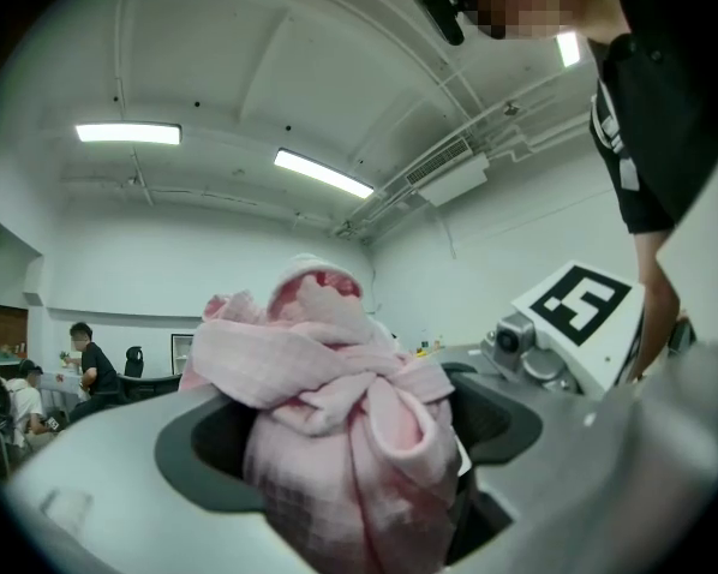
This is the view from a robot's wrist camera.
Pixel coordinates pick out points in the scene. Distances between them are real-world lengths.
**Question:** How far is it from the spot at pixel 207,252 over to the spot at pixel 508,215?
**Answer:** Straight line: 4.08 metres.

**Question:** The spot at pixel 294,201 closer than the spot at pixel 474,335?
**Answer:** nope

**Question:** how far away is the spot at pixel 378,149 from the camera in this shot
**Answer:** That's 2.04 metres.

